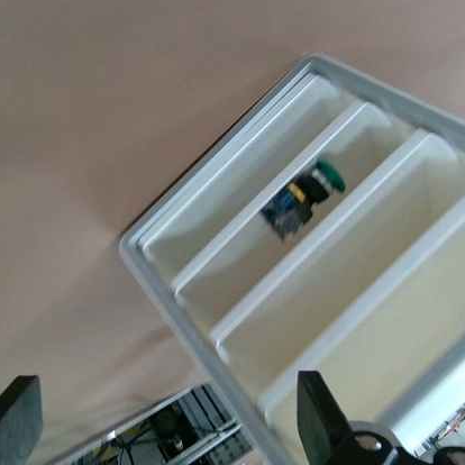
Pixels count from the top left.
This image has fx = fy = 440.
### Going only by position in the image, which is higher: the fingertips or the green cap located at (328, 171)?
The green cap located at (328, 171).

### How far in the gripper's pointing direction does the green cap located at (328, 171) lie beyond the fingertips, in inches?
9.0 in forward.

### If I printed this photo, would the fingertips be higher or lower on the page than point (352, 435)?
Higher.

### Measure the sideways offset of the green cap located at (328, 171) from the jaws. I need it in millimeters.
125 mm to the right.

